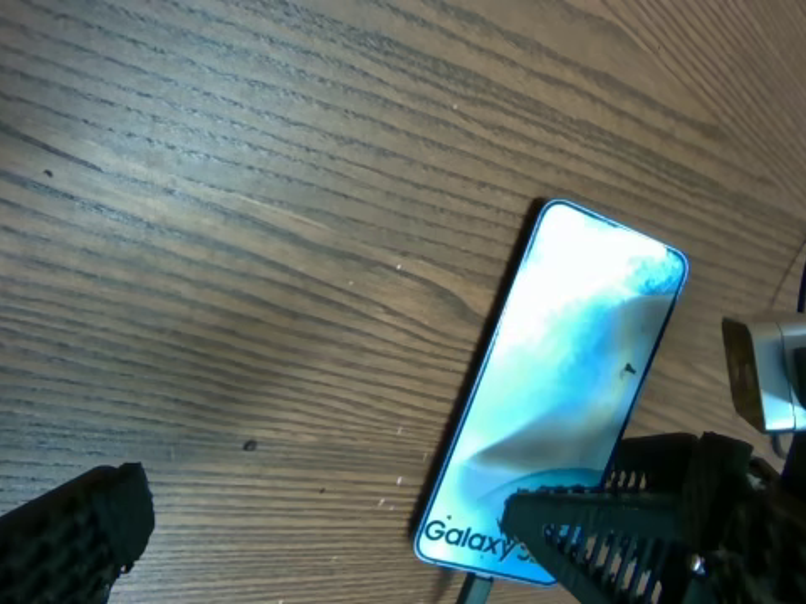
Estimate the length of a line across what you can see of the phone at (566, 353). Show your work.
True span ≈ 16.2 cm
Endpoints: (477, 573), (619, 225)
Span in pixels = √((619 − 477)² + (573 − 225)²) = 376 px
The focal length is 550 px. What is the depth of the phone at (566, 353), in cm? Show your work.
Distance = focal length × true span ÷ span in pixels = 550 × 16.2 ÷ 376 = 23.7 cm
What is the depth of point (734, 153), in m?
0.295
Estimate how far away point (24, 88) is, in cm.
12.3
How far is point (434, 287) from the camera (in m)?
0.202
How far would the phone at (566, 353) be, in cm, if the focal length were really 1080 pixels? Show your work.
Distance = focal length × true span ÷ span in pixels = 1080 × 16.2 ÷ 376 = 46.5 cm
